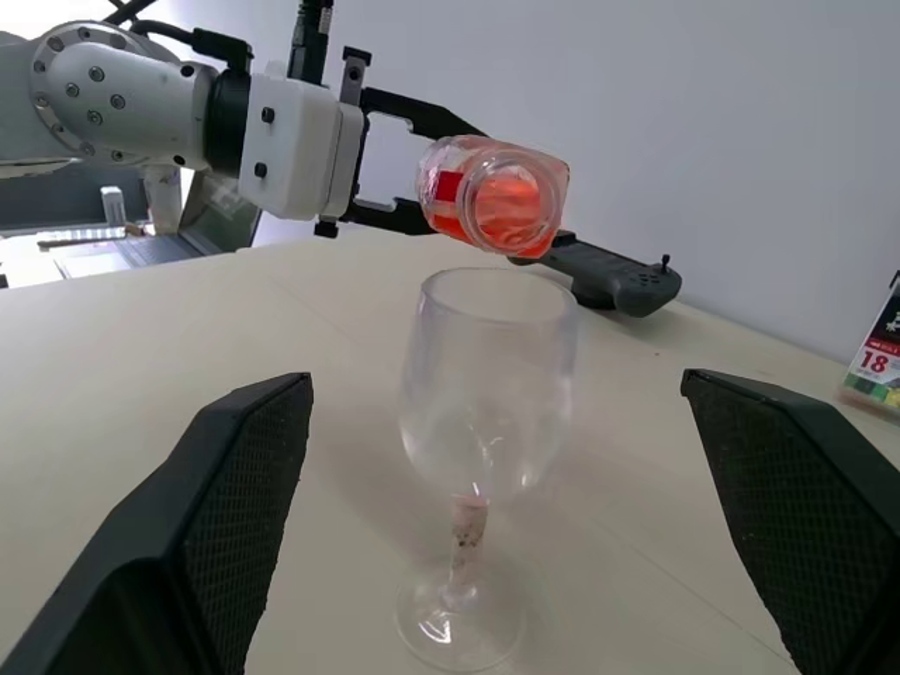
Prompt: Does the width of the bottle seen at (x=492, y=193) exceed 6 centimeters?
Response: no

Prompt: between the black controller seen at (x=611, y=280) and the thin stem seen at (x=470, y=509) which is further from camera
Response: black controller

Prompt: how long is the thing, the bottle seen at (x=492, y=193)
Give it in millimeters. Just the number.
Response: 68

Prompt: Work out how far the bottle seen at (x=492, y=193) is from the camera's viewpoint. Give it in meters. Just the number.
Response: 0.229

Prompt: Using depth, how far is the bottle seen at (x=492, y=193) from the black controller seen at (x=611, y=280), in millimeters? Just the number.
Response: 392

